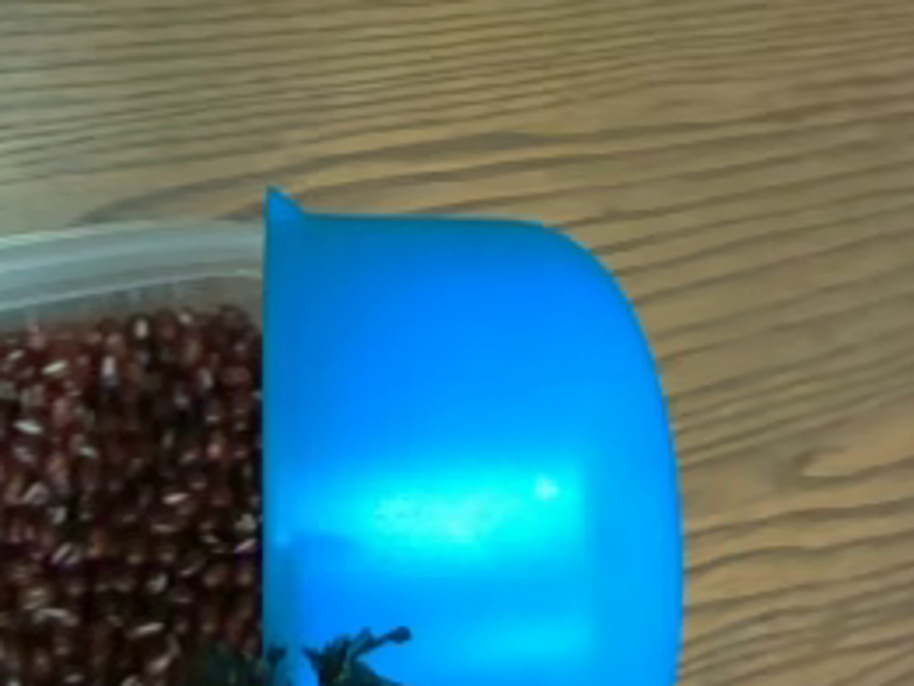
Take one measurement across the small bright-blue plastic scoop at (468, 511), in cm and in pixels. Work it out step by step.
Real span ≈ 4.5 cm
Opposite edges: (267, 511), (677, 511)
Span in pixels = 677 - 267 = 410 px
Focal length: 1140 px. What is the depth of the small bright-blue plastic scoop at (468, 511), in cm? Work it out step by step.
Distance from the camera = focal length × real span / span in pixels = 1140 × 4.5 / 410 = 12.5 cm
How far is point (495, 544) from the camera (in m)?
0.115
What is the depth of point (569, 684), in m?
0.117
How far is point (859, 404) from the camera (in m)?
0.379
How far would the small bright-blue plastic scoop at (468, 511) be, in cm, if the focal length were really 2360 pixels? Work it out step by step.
Distance from the camera = focal length × real span / span in pixels = 2360 × 4.5 / 410 = 25.9 cm
